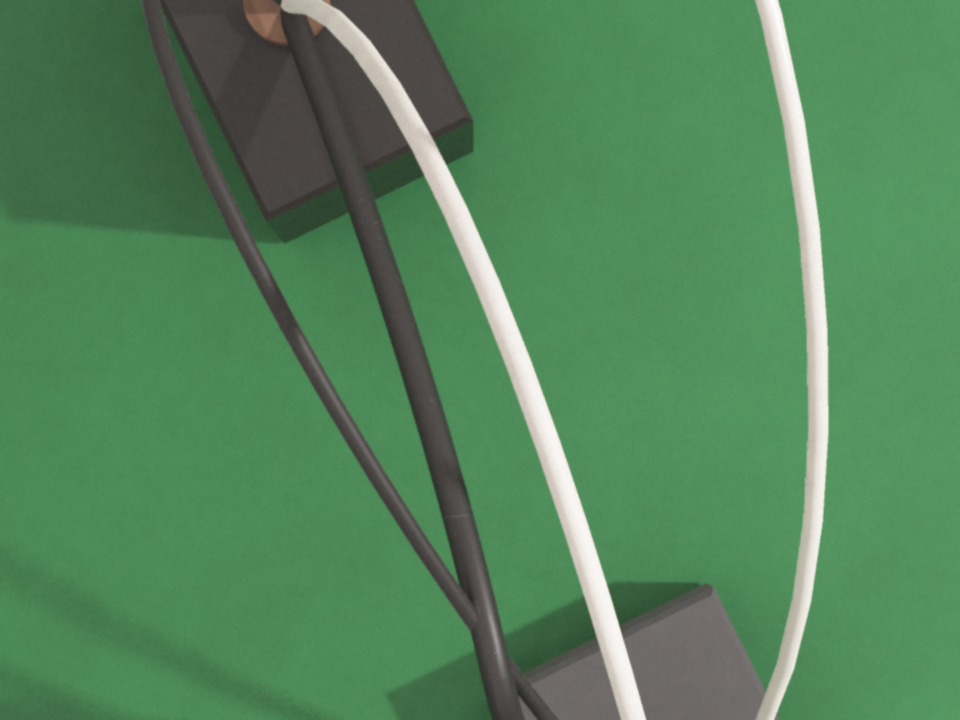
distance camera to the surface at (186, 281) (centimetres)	75.4
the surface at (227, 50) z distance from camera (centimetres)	68.7
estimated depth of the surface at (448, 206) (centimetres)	52.6
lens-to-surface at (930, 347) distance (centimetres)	75.3
